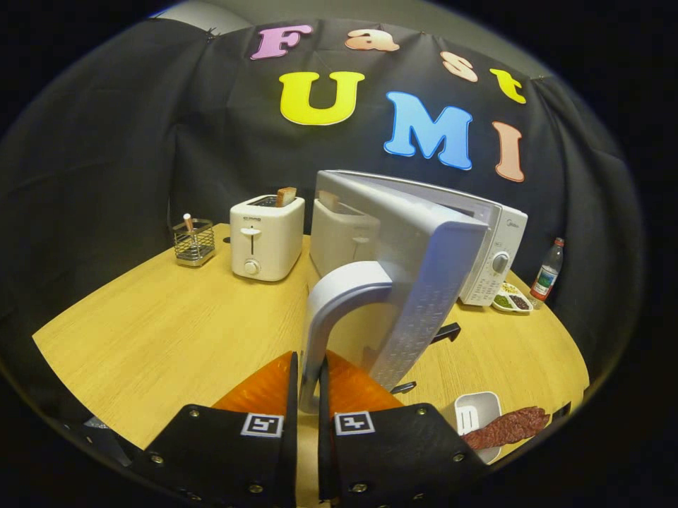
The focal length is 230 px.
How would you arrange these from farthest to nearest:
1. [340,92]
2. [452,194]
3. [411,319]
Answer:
1. [340,92]
2. [452,194]
3. [411,319]

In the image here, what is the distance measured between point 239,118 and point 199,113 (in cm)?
21.1

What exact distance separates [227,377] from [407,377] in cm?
22.6

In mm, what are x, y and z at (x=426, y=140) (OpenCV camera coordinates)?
(327, -463, 689)

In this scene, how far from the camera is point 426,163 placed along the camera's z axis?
0.73m

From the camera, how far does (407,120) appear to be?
2.186ft

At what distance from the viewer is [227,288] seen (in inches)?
16.10

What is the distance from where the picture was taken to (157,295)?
342mm

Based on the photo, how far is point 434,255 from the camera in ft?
0.29

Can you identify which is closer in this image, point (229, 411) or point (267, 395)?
point (229, 411)

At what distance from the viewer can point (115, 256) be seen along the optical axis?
0.55 m

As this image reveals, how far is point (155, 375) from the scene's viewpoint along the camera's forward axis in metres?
0.18

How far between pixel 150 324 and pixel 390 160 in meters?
0.85

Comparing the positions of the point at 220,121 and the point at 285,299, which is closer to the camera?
the point at 285,299

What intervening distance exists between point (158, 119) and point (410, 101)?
3.188ft

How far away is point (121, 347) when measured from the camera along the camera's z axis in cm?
19.9

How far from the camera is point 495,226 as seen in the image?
343 millimetres

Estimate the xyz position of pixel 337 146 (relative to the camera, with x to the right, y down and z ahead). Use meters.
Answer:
(0.008, -0.432, 0.730)

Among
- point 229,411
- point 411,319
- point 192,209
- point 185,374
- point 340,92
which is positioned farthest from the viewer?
point 192,209

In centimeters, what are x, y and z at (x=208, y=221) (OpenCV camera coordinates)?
(-32.3, -9.7, 51.0)

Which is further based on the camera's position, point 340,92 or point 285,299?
point 340,92

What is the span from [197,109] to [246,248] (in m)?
0.84

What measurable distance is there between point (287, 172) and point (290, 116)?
0.836ft
